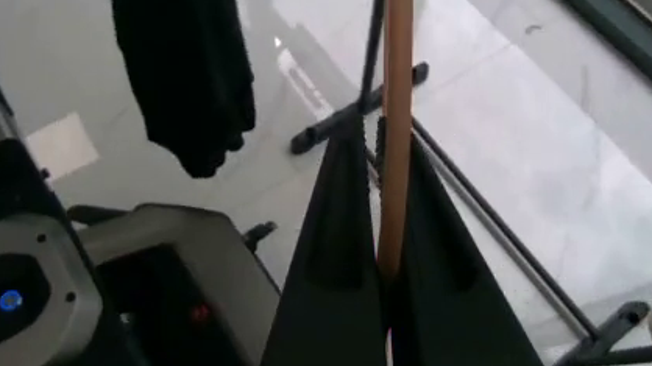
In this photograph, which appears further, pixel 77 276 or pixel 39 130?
pixel 39 130

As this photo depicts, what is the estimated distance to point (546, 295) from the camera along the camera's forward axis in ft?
3.909

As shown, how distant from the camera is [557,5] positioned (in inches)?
59.82

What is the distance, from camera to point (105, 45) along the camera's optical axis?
135.0 cm

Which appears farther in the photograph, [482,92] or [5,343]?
[482,92]

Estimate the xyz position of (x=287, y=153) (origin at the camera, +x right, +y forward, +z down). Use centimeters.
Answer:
(-9.6, 127.6, -7.7)

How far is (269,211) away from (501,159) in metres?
0.612

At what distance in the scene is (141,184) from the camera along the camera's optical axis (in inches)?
47.31

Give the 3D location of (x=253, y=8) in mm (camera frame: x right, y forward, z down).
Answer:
(-212, 1447, -512)

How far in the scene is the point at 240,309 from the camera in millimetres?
830

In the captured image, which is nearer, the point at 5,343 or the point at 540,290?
the point at 5,343

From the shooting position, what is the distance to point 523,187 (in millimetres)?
1285

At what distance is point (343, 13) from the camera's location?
1469 millimetres

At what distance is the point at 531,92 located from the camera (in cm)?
139.6

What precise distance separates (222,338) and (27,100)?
0.870 metres

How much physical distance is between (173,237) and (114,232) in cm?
10.2

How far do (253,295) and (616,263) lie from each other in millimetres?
903

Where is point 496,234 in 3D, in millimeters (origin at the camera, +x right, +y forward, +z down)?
(414, 1236, 123)

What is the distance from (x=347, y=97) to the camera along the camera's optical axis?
135.6 centimetres

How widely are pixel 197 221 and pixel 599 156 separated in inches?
41.64

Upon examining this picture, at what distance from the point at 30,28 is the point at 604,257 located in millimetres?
1606
